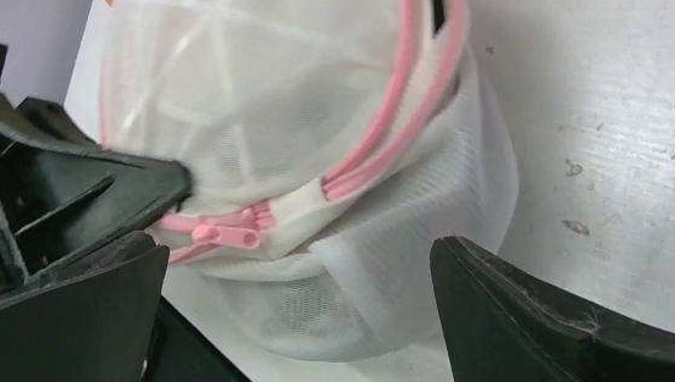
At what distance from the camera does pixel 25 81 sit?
2.017ft

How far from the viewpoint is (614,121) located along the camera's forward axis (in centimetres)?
21.4

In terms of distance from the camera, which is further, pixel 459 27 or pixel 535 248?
pixel 535 248

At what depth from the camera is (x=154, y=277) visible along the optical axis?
143mm

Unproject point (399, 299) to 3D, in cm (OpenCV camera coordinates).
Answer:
(2.2, 3.9, 19.5)

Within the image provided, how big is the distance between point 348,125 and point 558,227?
10.2 cm

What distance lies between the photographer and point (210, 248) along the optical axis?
0.21m

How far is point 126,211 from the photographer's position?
0.706ft

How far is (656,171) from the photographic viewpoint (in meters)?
0.20

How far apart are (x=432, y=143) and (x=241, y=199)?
0.246 feet

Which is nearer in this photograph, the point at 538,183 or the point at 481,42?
the point at 538,183

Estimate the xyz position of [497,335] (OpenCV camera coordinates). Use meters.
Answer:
(0.031, 0.028, 0.104)

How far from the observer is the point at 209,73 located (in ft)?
0.64

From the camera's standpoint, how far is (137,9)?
8.33 inches

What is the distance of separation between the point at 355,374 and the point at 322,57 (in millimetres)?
172

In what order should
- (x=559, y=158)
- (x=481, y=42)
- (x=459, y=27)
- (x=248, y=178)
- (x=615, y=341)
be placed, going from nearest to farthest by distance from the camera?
(x=615, y=341) < (x=459, y=27) < (x=248, y=178) < (x=559, y=158) < (x=481, y=42)

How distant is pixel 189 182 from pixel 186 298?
20.4cm

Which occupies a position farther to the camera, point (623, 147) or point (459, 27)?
point (623, 147)

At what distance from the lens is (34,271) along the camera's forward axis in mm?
213

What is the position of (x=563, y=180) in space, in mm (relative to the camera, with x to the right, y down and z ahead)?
(93, -5, 223)

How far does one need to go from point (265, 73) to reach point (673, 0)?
15.8cm

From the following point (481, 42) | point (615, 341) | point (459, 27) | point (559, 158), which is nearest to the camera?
point (615, 341)
